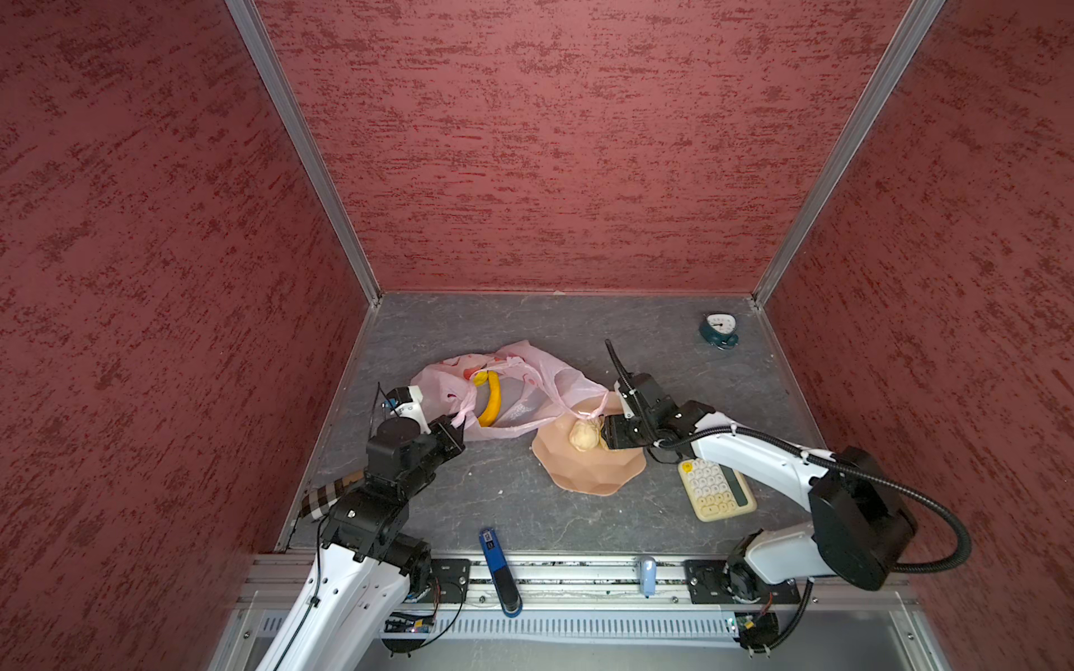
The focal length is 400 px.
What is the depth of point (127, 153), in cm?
53.6
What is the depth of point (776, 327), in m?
1.212
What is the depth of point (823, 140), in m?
0.912
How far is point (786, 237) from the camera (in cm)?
109.4
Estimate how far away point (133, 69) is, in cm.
54.3
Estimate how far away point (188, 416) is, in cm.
62.7
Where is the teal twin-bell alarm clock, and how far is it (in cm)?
(719, 330), 110.1 cm
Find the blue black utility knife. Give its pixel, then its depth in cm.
(509, 600), 69.4 cm
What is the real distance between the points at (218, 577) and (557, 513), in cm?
60.3
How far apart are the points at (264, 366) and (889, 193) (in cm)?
129.3
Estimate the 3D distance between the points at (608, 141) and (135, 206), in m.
0.815
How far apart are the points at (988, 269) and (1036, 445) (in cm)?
26.2
